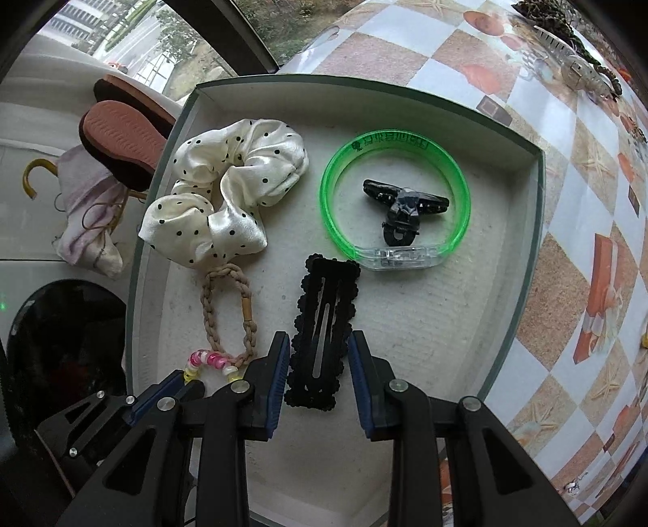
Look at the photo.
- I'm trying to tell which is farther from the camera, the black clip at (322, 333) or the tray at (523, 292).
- The black clip.
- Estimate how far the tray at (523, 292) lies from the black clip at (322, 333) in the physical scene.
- 9.9 centimeters.
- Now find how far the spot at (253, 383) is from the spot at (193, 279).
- 10.4 centimeters.
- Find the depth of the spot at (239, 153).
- 11.9 centimeters.
